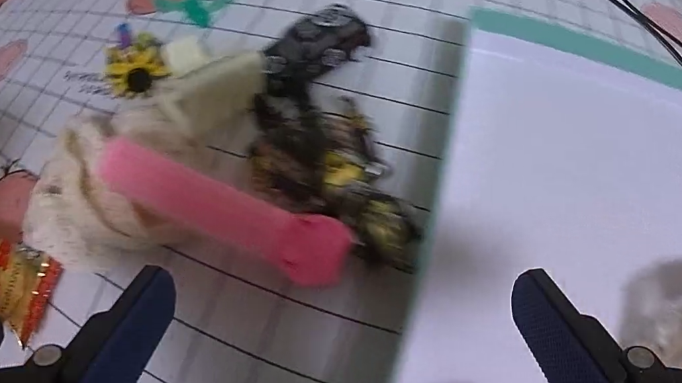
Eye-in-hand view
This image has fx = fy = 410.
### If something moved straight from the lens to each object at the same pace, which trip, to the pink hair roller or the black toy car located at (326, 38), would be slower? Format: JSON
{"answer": "the black toy car"}

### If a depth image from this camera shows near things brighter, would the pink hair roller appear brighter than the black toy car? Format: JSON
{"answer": "yes"}

